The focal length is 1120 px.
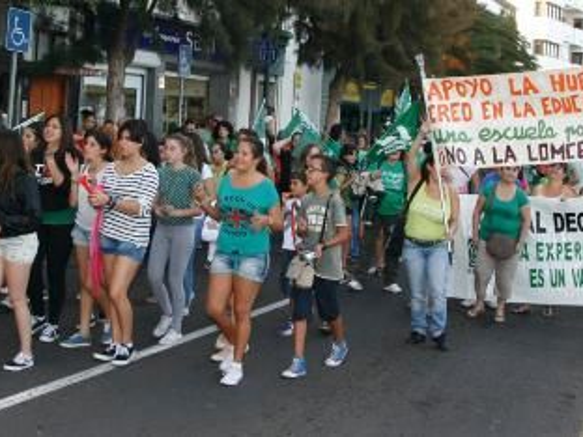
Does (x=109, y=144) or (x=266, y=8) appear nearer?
(x=109, y=144)

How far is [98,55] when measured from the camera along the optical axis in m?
22.3

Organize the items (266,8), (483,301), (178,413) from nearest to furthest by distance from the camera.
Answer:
(178,413) → (483,301) → (266,8)

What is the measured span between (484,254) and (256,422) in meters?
4.50

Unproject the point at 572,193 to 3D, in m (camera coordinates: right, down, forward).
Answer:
(2.69, -0.24, 10.89)

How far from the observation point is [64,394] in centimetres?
648

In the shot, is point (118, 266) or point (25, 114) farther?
point (25, 114)

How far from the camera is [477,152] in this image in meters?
9.10

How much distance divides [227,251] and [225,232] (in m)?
0.12

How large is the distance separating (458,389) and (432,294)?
132cm

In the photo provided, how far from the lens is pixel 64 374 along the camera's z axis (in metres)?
7.00

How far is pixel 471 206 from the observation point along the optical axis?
11094 millimetres

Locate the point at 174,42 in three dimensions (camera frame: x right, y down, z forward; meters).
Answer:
(-3.02, -4.57, 28.85)

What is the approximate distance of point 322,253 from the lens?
7612mm

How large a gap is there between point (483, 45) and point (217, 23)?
2660cm

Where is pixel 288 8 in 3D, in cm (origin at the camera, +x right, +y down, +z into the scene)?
(-7, -475, 2533)

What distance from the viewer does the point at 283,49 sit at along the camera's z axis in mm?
30922

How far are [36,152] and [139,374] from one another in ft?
6.30

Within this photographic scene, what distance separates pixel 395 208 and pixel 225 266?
17.9 ft

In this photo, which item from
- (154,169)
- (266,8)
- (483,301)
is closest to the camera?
(154,169)

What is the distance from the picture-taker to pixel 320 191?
765 centimetres

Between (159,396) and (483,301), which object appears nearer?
(159,396)

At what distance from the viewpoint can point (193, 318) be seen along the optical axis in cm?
945
